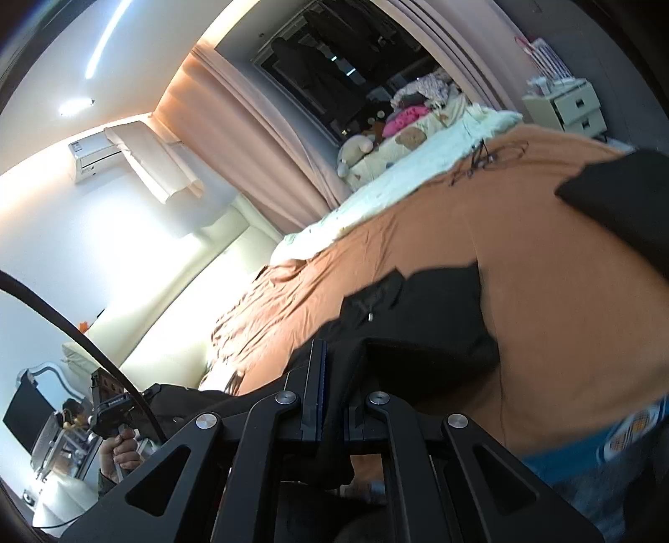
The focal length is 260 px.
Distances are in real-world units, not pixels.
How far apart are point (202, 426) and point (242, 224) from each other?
211.0cm

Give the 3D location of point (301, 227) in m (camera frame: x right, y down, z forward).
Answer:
(-0.248, -0.426, 1.984)

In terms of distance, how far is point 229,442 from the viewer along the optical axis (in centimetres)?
6.6

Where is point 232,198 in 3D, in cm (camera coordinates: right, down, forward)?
(-85.4, -70.3, 200.2)

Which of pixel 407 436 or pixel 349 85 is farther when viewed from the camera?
pixel 349 85

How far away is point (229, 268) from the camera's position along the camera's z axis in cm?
172.0

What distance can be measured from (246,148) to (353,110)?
0.909 metres

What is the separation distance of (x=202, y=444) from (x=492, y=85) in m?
1.845

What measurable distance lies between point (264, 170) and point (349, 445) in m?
2.008

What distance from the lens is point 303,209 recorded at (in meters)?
1.899

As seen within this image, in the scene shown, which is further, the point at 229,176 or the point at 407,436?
the point at 229,176

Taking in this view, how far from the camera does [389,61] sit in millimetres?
1451

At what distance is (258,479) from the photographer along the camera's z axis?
0.156 ft

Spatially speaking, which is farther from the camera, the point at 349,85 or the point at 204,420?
the point at 349,85

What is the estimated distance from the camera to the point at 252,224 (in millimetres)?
2058

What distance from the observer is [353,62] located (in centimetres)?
152.4

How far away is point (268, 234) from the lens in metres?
2.084
